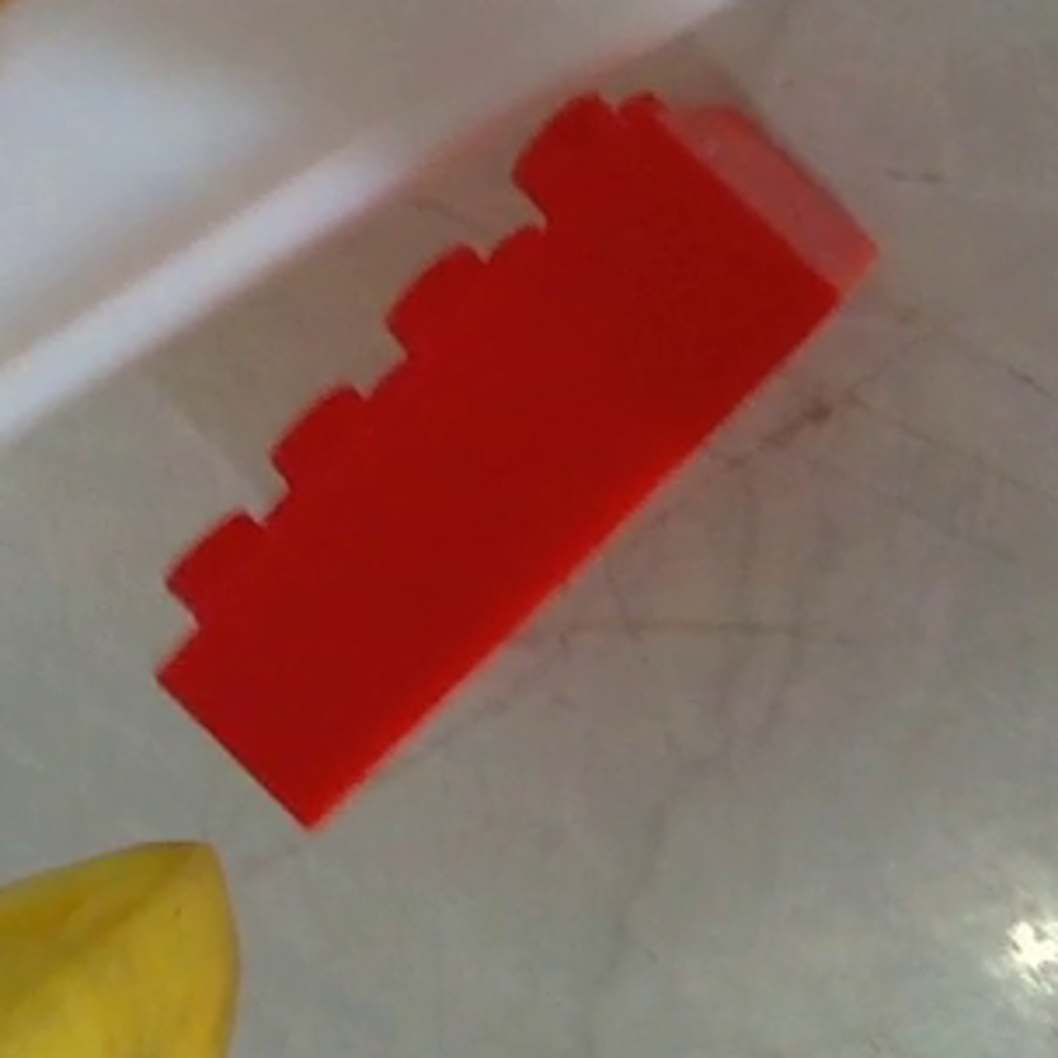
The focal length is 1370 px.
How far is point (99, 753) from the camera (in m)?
0.15
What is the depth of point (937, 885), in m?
0.14
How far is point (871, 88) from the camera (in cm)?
12.0
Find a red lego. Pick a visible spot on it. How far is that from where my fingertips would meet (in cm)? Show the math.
Where the fingertips would meet: at (705, 913), depth ≈ 9.3 cm
Red lego: at (586, 349), depth ≈ 10.1 cm
Forward = object depth − fingertip depth = 10.1 − 9.3 = 0.8 cm
Right of the fingertips ≈ -0.9 cm
Down from the fingertips ≈ -3.9 cm
Distance = √(forward² + right² + down²) = √(0.8² + (-0.9)² + (-3.9)²) = 4.1 cm
